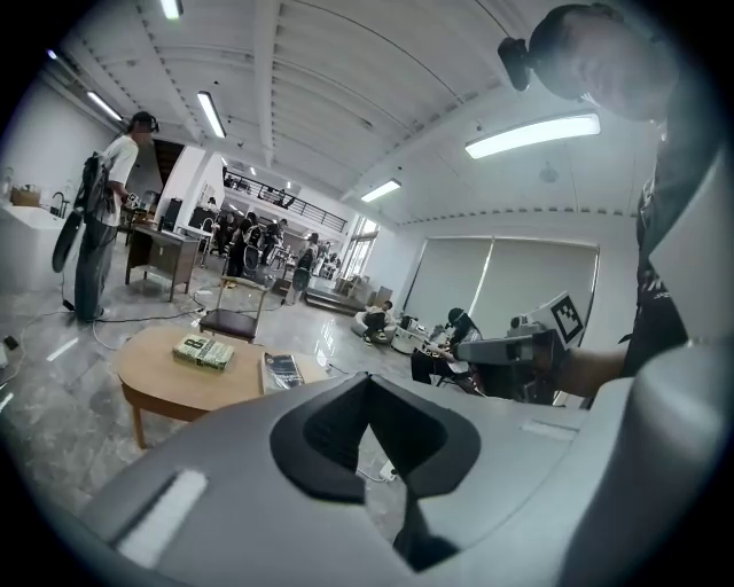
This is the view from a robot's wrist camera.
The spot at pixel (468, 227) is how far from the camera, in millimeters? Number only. 3064
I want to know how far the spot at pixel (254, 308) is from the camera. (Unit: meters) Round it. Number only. 2.45
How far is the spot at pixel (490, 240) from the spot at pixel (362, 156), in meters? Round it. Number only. 2.76
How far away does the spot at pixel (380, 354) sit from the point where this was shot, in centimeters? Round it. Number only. 268
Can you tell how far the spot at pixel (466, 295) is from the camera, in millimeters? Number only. 3035
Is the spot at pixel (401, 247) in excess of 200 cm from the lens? Yes.
